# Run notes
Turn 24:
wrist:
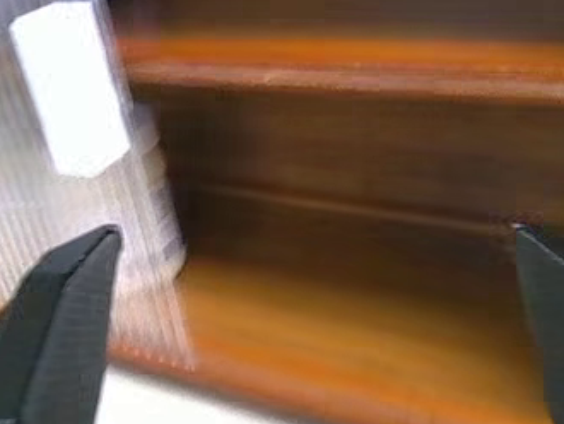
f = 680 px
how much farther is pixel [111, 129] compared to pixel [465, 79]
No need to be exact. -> about 6 cm
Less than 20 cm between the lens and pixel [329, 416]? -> no
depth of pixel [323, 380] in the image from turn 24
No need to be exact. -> about 31 cm
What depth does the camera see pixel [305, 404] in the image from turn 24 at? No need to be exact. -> about 31 cm
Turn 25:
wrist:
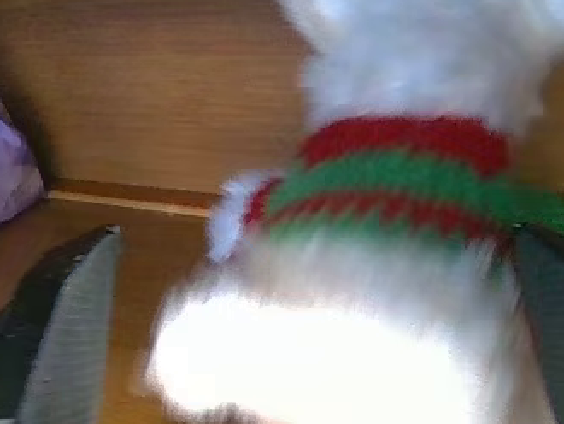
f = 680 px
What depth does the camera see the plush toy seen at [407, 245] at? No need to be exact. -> about 12 cm
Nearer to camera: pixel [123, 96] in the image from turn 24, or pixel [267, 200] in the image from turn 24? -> pixel [123, 96] in the image from turn 24
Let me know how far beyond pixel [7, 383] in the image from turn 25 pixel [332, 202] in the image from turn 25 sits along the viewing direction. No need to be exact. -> about 6 cm
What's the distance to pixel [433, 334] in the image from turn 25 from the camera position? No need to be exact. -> about 11 cm
